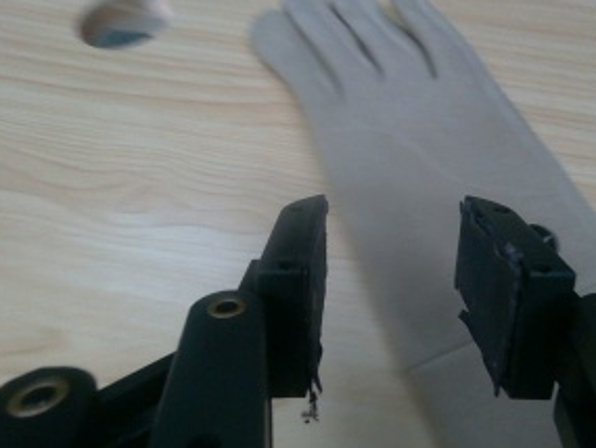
Operator: Which object has the greater depth, the point at (375, 95) or the point at (375, 382)?
Robot: the point at (375, 95)
Operator: How far is the point at (528, 269) from me, looking through this camera?
Robot: 6.9 cm
Operator: Estimate how far from the lens the point at (594, 189) is.
Robot: 17.3 cm
Operator: Which is nearer to us in this shot, the point at (124, 340) or the point at (47, 174)?
Robot: the point at (124, 340)
